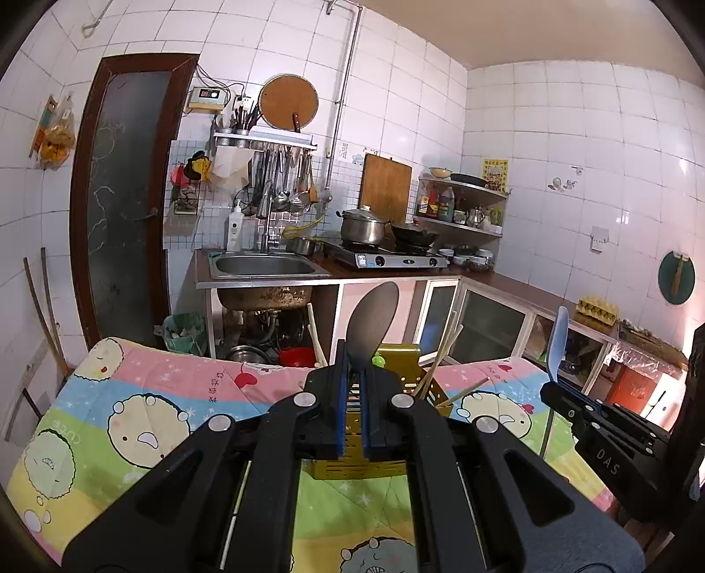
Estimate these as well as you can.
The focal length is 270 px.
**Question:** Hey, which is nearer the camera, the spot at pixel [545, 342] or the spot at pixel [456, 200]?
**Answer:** the spot at pixel [545, 342]

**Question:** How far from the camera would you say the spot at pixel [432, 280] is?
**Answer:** 1.55 meters

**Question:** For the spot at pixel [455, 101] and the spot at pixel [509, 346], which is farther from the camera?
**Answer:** the spot at pixel [455, 101]

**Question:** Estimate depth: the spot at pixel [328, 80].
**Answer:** 1.38 meters

